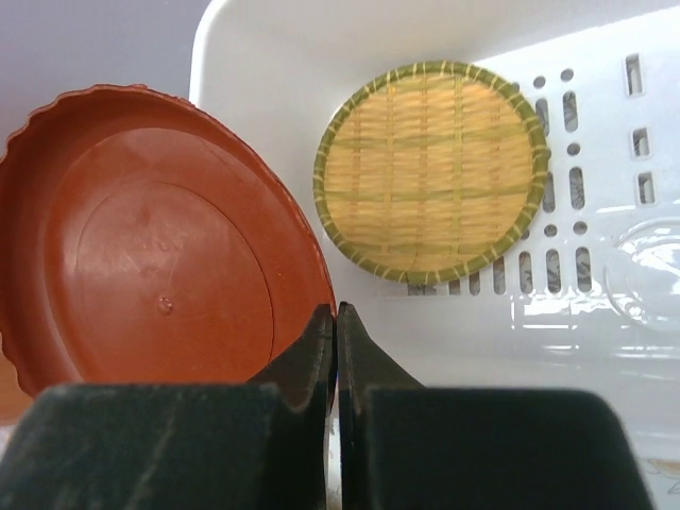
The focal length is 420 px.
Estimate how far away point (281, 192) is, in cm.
14.3
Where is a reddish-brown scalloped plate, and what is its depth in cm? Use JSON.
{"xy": [162, 260], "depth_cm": 17.2}
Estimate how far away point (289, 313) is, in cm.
15.5
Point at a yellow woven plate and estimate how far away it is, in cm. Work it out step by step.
Location: (430, 165)
Opposite edges: (316, 161), (544, 183)
Size in pixels = sqrt((544 - 316)^2 + (183 - 161)^2) = 229 px
True size ≈ 17.6 cm
Distance = focal length * true size / size in pixels = 420 * 17.6 / 229 = 32.3 cm
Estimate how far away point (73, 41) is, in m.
0.432
